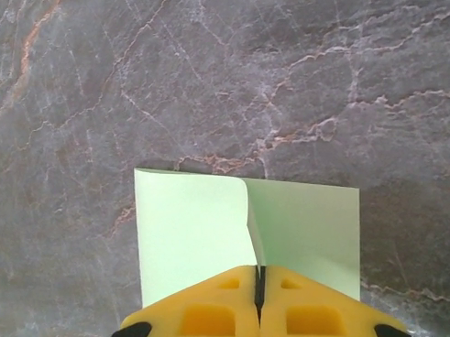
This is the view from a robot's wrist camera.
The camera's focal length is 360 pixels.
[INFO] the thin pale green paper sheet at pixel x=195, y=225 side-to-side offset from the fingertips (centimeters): 2.5 left
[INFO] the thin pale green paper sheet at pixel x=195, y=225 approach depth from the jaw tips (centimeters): 3.7
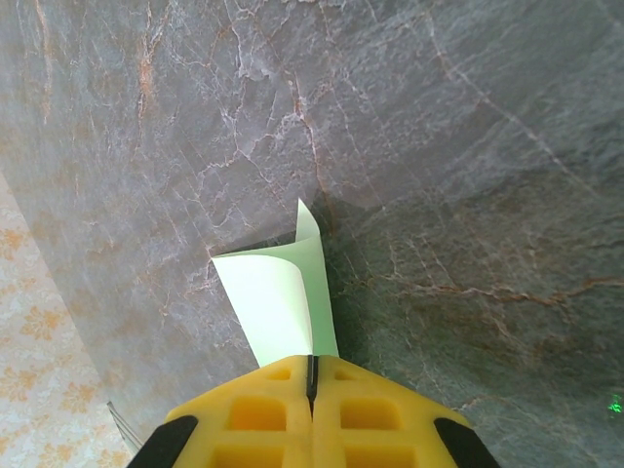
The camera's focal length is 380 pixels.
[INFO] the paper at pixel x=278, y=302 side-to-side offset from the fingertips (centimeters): 1.3 left
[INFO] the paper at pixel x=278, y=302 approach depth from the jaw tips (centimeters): 3.9
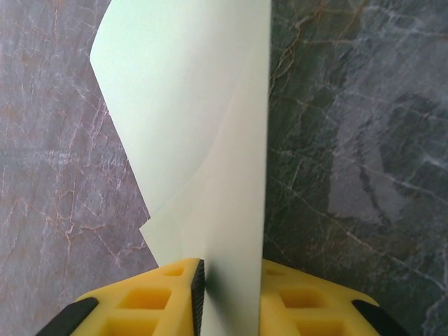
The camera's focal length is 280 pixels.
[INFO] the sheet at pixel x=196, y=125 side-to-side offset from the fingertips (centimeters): 1.1 left
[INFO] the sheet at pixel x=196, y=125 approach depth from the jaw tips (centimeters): 3.4
